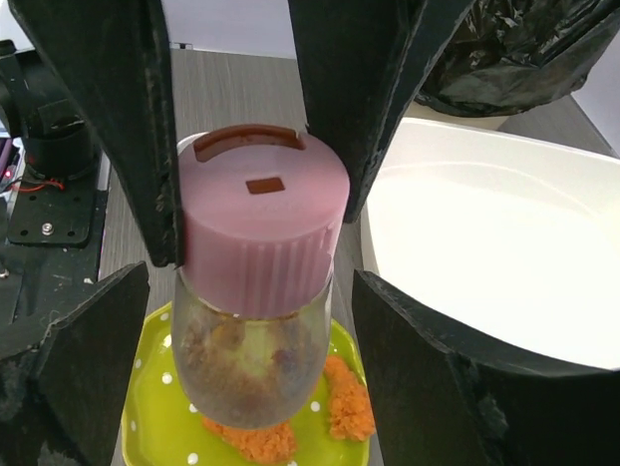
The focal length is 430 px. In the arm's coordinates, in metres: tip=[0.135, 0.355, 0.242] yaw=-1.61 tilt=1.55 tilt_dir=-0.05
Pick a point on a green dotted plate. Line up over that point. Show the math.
Green dotted plate: pixel (167, 440)
Going straight down, the gripper lands at: (247, 276)
Error right in the image: about -0.022 m
Error up in the image: about -0.009 m
Image right, in the arm's axes = (cos(yaw), sin(yaw)) = (cos(-1.61), sin(-1.61)) = (-0.039, -0.999)
Image up, in the arm's axes = (-sin(yaw), cos(yaw)) = (0.999, -0.039)
Move = error right * image right + error up * image up = -0.022 * (-0.039, -0.999) + (-0.009) * (0.999, -0.039) = (-0.008, 0.022) m
Target = tip + move = (0.135, 0.355) + (-0.008, 0.022) = (0.127, 0.377) m
Distance to move = sqrt((-0.008)^2 + 0.022^2) = 0.023 m
Already lined up (within 0.02 m)? 0.023 >= 0.02, so no
